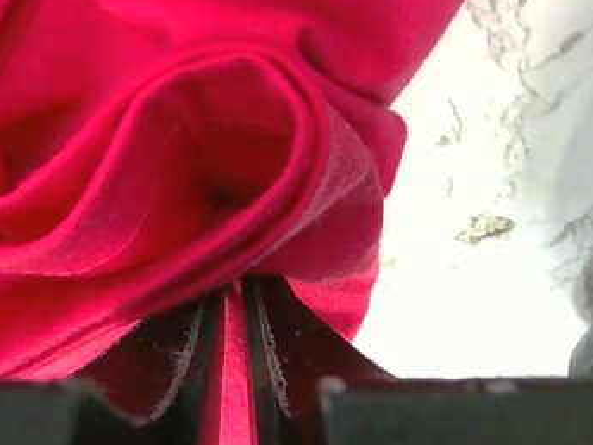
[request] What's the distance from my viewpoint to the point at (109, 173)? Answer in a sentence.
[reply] The point at (109, 173) is at a depth of 10.4 cm.
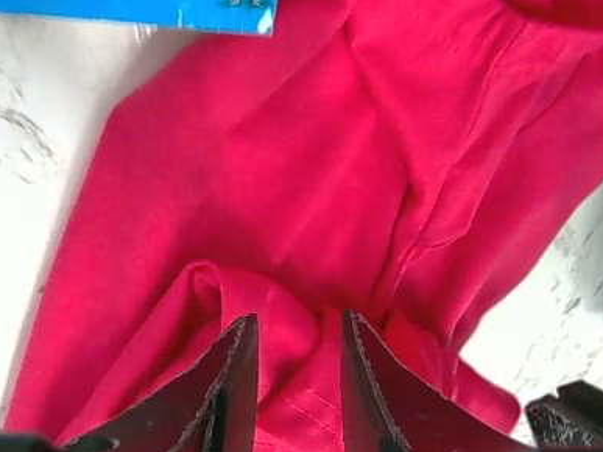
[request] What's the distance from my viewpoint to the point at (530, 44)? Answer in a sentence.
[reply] The point at (530, 44) is at a depth of 18.2 cm.
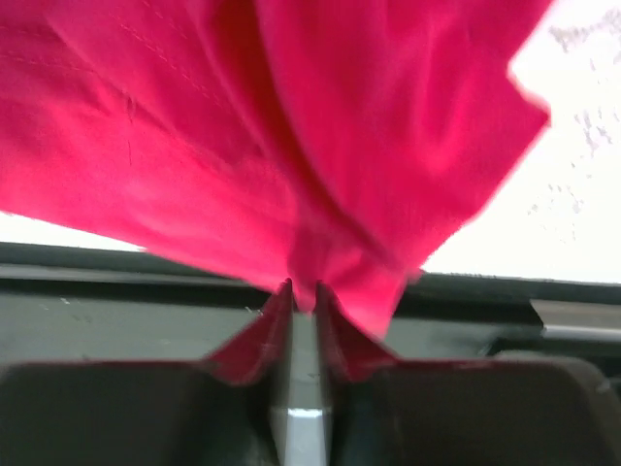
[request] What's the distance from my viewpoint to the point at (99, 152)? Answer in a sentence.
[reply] The point at (99, 152) is at a depth of 13.1 cm.
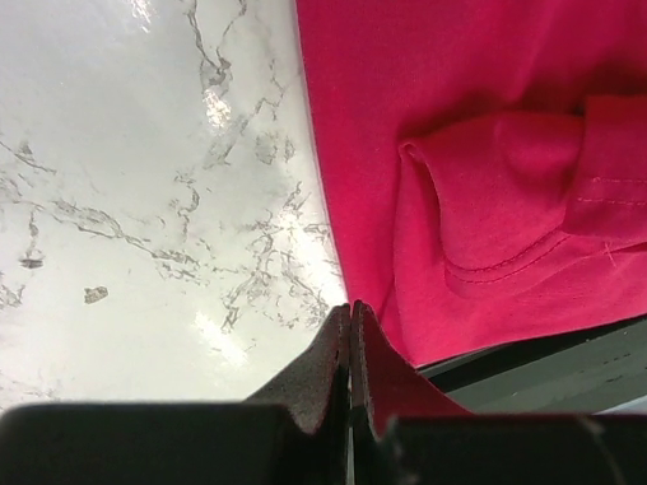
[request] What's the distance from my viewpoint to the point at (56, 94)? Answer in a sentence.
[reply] The point at (56, 94) is at a depth of 14.1 cm.
